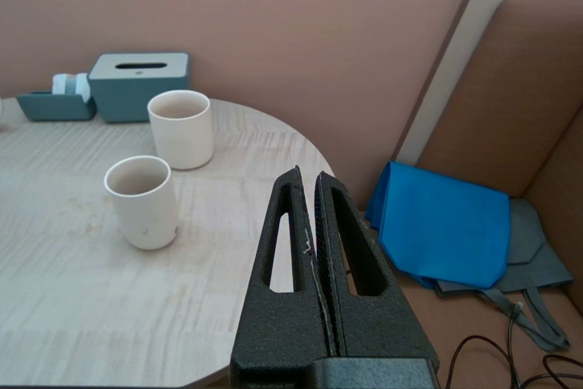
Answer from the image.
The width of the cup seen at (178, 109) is 9 centimeters.
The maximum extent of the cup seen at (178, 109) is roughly 13 centimeters.
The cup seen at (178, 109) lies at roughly 59 centimeters from the camera.
